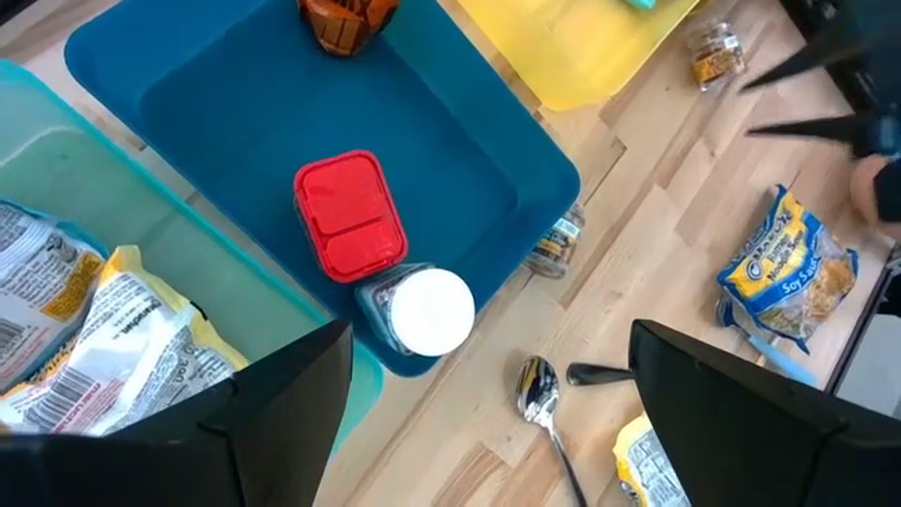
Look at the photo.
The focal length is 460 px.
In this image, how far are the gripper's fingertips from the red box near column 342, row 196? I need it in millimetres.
Approximately 161 mm.
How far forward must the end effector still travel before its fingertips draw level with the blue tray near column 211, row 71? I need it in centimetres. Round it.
Approximately 23 cm.
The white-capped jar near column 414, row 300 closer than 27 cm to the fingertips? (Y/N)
Y.
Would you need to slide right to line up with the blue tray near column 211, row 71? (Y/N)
N.
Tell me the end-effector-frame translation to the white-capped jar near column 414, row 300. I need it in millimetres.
31 mm left, 44 mm down, 113 mm forward.
